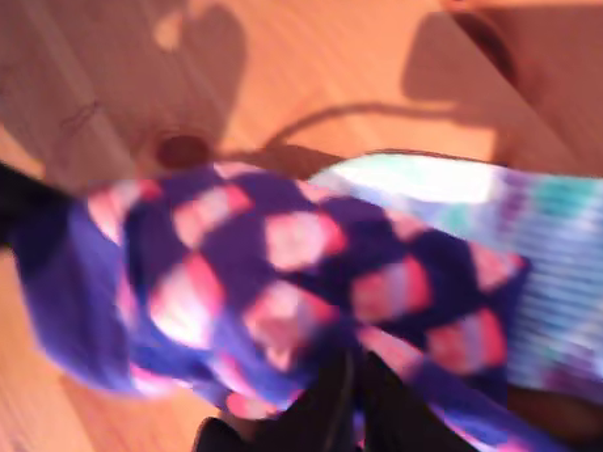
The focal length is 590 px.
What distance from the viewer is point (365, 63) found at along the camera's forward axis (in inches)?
8.93

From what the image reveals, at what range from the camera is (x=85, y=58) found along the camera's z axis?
0.294 m

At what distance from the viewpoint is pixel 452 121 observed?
209 millimetres

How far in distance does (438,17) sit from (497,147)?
0.053 meters

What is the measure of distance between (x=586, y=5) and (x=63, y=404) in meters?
0.272

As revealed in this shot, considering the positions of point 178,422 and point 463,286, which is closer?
point 463,286

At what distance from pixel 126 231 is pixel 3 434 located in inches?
7.72

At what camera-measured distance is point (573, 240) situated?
0.181m

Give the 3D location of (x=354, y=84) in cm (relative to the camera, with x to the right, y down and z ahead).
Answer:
(2.0, -5.4, 22.8)

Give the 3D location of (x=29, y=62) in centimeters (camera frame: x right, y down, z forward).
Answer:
(-13.4, -8.1, 31.1)

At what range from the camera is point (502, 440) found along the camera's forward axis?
128 mm

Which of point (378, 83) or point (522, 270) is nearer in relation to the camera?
point (522, 270)

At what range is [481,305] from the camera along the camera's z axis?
0.564 ft

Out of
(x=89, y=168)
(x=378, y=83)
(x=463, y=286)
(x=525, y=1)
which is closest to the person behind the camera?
(x=463, y=286)

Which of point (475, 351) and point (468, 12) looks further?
point (468, 12)

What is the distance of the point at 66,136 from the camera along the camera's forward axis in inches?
11.66

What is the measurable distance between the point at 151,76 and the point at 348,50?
0.312ft

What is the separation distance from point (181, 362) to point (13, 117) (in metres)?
0.212

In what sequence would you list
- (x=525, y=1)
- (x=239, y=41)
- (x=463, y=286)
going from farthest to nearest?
(x=239, y=41) > (x=525, y=1) > (x=463, y=286)

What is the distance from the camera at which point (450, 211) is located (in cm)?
19.6

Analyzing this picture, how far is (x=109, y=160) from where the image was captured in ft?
0.928

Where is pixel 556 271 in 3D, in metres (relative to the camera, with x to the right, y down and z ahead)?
(0.080, 0.014, 0.182)

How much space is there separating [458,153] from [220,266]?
100 mm
